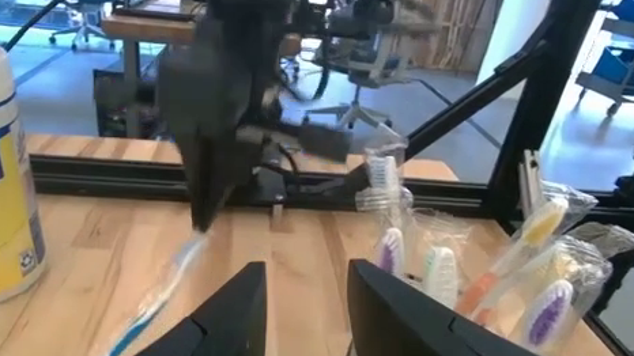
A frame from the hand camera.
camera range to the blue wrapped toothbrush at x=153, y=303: 41.5 centimetres
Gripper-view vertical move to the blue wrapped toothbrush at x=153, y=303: down
